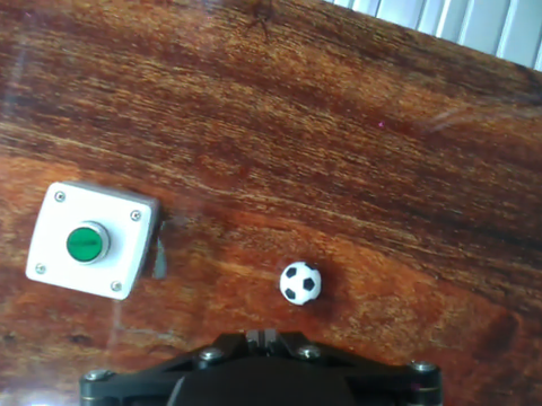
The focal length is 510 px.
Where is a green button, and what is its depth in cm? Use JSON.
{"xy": [84, 243], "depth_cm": 34.2}
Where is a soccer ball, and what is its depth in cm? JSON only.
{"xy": [300, 282], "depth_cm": 41.4}
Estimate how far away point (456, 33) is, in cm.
45.6
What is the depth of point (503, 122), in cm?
46.1
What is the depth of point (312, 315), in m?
0.450
